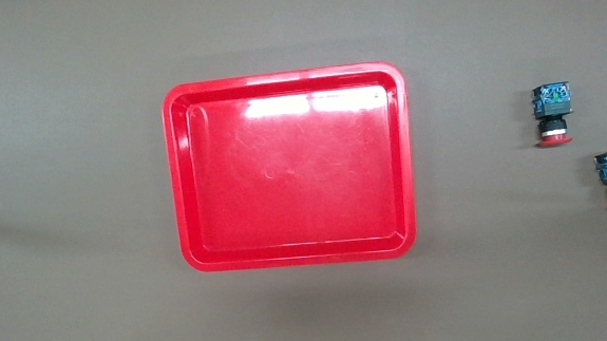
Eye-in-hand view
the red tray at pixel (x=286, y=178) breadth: 0.334 m
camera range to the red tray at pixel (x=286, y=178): 0.589 m
